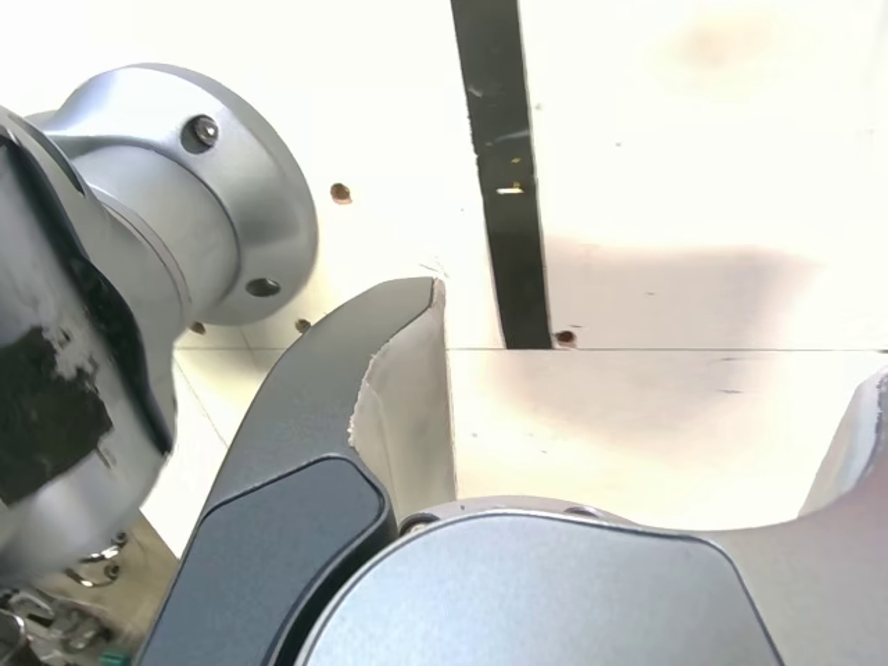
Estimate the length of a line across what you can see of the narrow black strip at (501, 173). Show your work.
True size ≈ 1.9 cm
Edge pixels: (479, 176), (534, 171)
Size in pixels = sqrt((534 - 479)^2 + (176 - 171)^2) = 55 px
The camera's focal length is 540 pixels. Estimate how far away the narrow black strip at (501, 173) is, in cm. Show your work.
Depth = focal length * true size / size in pixels = 540 * 1.9 / 55 = 18.7 cm
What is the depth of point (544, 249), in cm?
19.6
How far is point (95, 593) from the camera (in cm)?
245.5
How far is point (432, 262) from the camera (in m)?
0.21
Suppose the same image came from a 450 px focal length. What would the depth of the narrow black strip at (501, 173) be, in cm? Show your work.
Depth = focal length * true size / size in pixels = 450 * 1.9 / 55 = 15.5 cm
